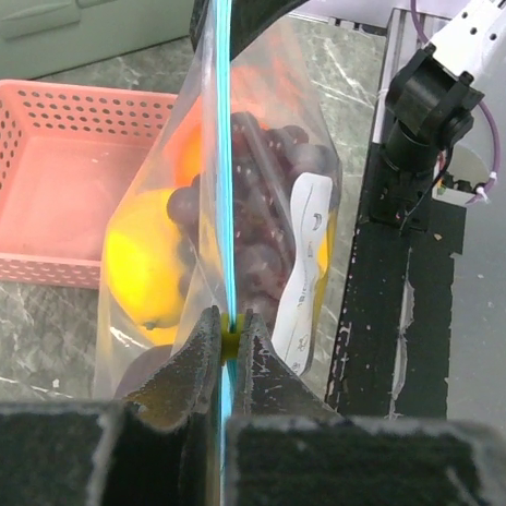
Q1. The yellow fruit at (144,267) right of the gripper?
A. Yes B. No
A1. B

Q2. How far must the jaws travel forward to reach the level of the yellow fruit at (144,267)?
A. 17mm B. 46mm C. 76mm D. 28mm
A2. C

